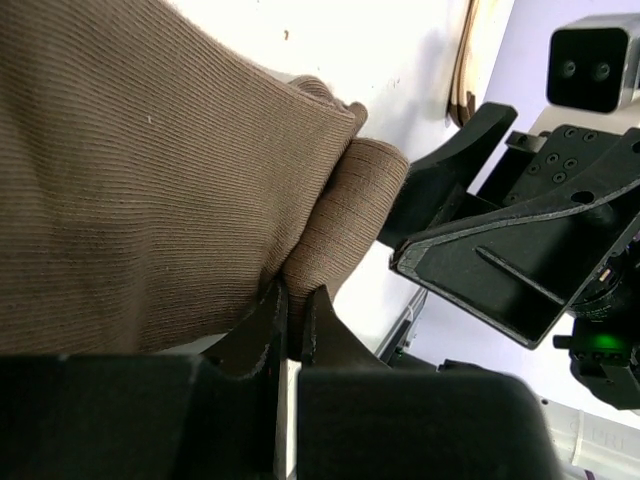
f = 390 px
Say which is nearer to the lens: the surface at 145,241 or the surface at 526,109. Closer: the surface at 145,241
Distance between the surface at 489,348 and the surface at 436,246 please The distance is about 28.0 inches.
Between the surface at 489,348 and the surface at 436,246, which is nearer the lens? The surface at 436,246, it seems.
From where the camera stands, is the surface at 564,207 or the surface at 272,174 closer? Pretty sure it's the surface at 272,174.
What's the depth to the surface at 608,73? It's about 7.7 inches away.
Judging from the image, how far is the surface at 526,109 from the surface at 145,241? They're about 27.4 inches apart.
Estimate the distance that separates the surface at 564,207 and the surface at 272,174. I get 4.5 inches.
